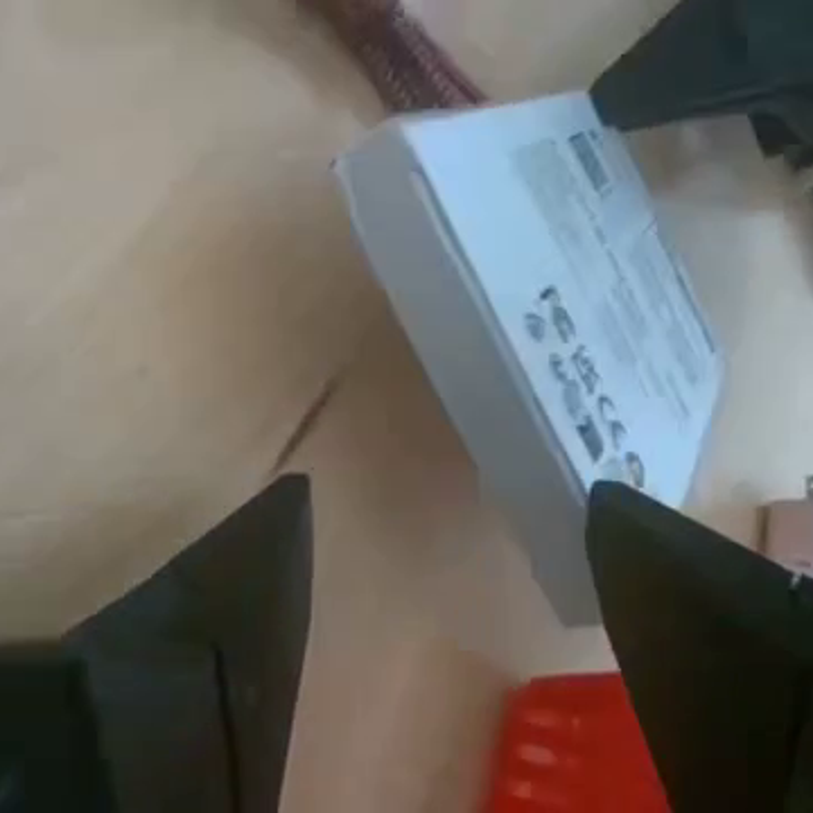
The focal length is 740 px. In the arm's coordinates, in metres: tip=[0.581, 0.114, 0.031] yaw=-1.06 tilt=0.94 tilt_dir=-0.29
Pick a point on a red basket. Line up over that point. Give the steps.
Red basket: at (574, 766)
Going straight down, the gripper lands at: (318, 539)
Offset right in the image ~ 0.053 m
Offset up in the image ~ -0.043 m
Image right, in the arm's axes = (cos(yaw), sin(yaw)) = (cos(-1.06), sin(-1.06)) = (0.489, -0.872)
Image up, in the arm's axes = (-sin(yaw), cos(yaw)) = (0.872, 0.489)
Move = offset right * image right + offset up * image up = 0.053 * (0.489, -0.872) + (-0.043) * (0.872, 0.489) = (-0.012, -0.067) m
Target = tip + move = (0.581, 0.114) + (-0.012, -0.067) = (0.569, 0.047) m
Distance to move = sqrt((-0.012)**2 + (-0.067)**2) = 0.068 m
Lined up already (within 0.02 m)? 0.068 >= 0.02, so no
